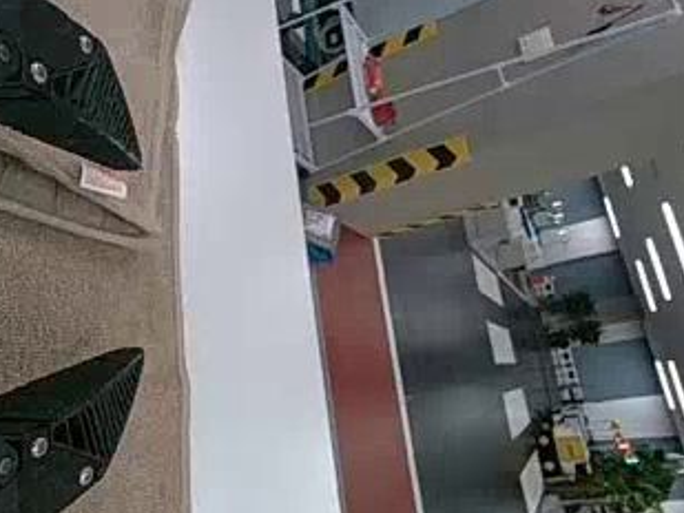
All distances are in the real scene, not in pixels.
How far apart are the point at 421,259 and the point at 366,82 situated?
2473mm

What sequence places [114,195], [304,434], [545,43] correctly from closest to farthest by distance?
[114,195] < [304,434] < [545,43]

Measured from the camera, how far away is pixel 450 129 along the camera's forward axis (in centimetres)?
214.6

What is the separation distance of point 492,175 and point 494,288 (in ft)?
18.971

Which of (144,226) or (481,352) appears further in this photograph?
(481,352)

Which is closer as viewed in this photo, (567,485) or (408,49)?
(408,49)

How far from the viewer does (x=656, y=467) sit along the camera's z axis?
7851mm

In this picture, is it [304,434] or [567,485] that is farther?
[567,485]

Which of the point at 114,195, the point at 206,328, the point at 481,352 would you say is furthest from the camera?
the point at 481,352

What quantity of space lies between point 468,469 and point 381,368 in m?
1.713

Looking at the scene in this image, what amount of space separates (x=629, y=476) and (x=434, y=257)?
5612 millimetres

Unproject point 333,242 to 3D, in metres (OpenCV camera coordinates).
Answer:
(-0.046, -0.068, 2.274)

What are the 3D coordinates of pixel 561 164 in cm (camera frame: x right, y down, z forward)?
(105.3, -44.3, 236.3)

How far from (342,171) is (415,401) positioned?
5.864 ft

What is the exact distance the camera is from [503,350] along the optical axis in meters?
7.124

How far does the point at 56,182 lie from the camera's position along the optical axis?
0.240m

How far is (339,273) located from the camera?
273.5 cm

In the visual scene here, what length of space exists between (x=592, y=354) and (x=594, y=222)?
357.9 cm

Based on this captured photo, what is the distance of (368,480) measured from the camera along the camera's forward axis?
250.1 centimetres

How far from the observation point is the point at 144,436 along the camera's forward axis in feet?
0.867

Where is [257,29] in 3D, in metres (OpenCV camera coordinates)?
(-0.094, -0.251, 0.526)

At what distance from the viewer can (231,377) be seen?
1.165 ft

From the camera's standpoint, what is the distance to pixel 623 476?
757.6 centimetres
